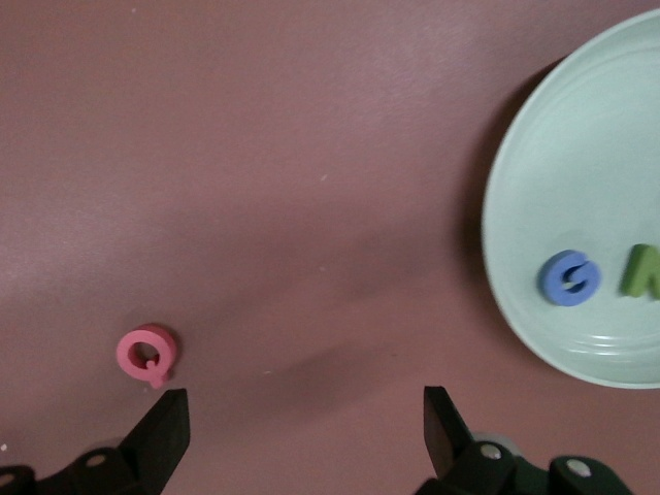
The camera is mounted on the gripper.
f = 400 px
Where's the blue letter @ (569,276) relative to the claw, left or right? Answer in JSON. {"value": "right"}
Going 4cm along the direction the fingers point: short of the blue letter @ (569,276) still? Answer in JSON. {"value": true}
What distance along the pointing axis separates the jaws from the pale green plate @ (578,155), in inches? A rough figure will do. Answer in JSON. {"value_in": 3}
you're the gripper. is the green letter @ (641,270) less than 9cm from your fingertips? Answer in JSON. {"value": false}
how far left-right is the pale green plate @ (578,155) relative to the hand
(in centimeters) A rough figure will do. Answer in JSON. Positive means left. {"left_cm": -15}
